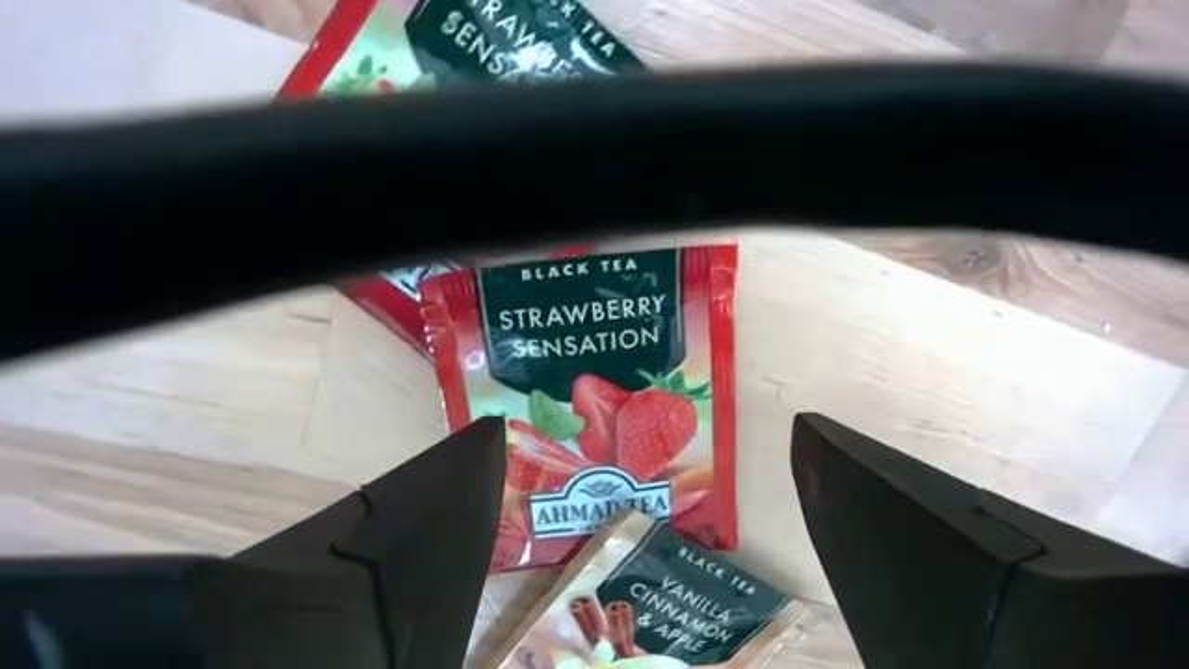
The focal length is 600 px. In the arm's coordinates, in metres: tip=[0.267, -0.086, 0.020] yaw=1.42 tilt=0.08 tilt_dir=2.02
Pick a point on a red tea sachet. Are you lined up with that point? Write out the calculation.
Red tea sachet: pixel (604, 380)
Where the gripper would land: (633, 383)
Gap right in the image: about -0.006 m
Gap up in the image: about 0.000 m
Image right, in the arm's axes = (cos(yaw), sin(yaw)) = (cos(1.42), sin(1.42)) = (0.150, 0.989)
Image up, in the arm's axes = (-sin(yaw), cos(yaw)) = (-0.989, 0.150)
Move = gap right * image right + gap up * image up = -0.006 * (0.150, 0.989) + 0.000 * (-0.989, 0.150) = (-0.001, -0.006) m
Target = tip + move = (0.267, -0.086) + (-0.001, -0.006) = (0.266, -0.092) m
Distance to move = sqrt((-0.001)^2 + (-0.006)^2) = 0.006 m
Lined up (within 0.02 m)? 0.006 < 0.02, so yes
